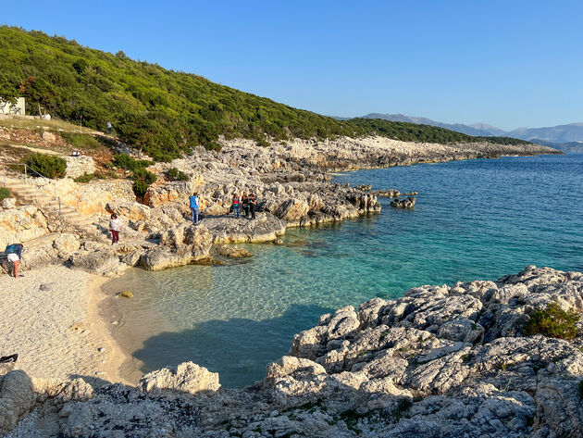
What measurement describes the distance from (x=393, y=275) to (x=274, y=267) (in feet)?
22.1

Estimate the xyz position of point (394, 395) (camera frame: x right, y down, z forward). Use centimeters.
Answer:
(199, 341, 701)

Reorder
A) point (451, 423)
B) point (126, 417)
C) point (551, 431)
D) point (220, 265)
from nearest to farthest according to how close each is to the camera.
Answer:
point (551, 431)
point (451, 423)
point (126, 417)
point (220, 265)

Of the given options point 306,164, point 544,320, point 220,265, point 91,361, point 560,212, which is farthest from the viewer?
point 306,164

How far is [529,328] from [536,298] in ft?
6.06

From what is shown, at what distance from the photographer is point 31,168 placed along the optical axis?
23.7 metres

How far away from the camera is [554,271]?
545 inches

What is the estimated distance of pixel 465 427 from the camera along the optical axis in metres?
5.10

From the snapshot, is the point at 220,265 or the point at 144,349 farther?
the point at 220,265

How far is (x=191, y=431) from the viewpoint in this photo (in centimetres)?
665

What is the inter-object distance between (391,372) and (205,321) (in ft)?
28.5

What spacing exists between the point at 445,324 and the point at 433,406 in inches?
146

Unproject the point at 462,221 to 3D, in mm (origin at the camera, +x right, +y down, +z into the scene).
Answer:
(15529, 253, 33031)

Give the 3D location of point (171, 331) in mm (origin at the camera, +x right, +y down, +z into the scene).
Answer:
(-4530, 4267, 13727)

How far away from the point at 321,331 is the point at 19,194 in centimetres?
2063

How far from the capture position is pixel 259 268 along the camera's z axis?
20703 mm

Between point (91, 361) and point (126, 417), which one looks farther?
point (91, 361)

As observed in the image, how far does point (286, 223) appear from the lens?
28.6m

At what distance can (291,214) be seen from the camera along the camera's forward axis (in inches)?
1198

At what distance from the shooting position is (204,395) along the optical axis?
802 centimetres

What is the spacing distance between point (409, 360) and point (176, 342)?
8.37 metres

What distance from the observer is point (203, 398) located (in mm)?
7906

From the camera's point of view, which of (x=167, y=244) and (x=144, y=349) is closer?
(x=144, y=349)
